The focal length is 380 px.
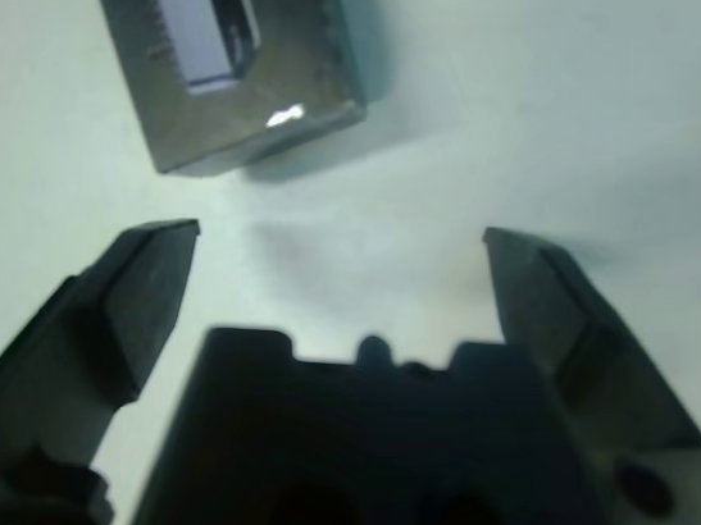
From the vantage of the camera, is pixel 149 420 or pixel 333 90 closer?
pixel 333 90

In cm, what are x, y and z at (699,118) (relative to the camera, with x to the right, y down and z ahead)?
(9.0, -3.7, 9.8)

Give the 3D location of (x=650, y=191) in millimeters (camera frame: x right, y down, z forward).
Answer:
(81, -19, 103)

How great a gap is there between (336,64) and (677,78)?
88 millimetres

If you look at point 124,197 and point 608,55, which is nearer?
point 608,55

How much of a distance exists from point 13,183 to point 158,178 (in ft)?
0.20

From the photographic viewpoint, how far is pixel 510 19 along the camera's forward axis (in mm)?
100

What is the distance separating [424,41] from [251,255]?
0.08 m

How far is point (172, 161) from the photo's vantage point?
10.1 cm

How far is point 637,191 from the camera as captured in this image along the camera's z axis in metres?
0.10

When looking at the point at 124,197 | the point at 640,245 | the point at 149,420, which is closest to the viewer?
the point at 640,245

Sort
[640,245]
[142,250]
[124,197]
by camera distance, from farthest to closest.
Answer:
[124,197]
[640,245]
[142,250]

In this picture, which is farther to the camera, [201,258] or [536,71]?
[201,258]

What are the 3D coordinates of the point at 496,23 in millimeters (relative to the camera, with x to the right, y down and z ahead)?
(39, -63, 101)

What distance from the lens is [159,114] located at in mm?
98

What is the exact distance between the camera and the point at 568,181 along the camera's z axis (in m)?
0.11

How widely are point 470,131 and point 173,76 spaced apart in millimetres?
80

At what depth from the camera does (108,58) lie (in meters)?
0.12

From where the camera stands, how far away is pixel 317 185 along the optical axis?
0.387ft

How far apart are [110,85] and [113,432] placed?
0.14 metres

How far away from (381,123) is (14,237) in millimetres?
146

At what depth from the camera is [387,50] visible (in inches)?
4.18

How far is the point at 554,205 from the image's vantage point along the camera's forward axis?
0.354 feet
